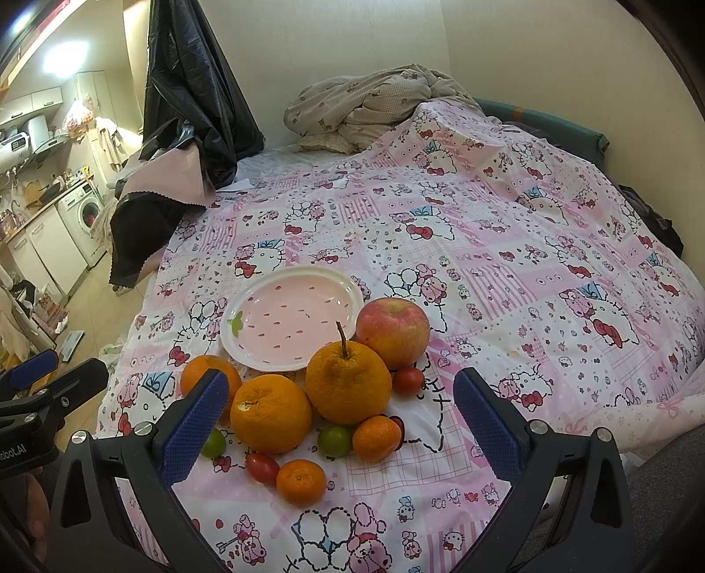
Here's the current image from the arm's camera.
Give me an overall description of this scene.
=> A gripper is held over a bed with a pink cartoon-print sheet, where assorted round fruits lie beside an empty plate. A crumpled blanket is piled at the far end of the bed. On the left, a kitchen area with white cabinets and a front-loading machine can be seen.
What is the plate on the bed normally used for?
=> Serving food
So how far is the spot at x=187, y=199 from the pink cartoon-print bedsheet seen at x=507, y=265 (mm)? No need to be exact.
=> about 704 mm
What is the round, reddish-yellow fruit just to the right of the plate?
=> It is an apple.
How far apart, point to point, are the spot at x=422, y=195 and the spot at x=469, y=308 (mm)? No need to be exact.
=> about 364 mm
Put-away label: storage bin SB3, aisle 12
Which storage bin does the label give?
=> The label gives storage bin SB3.
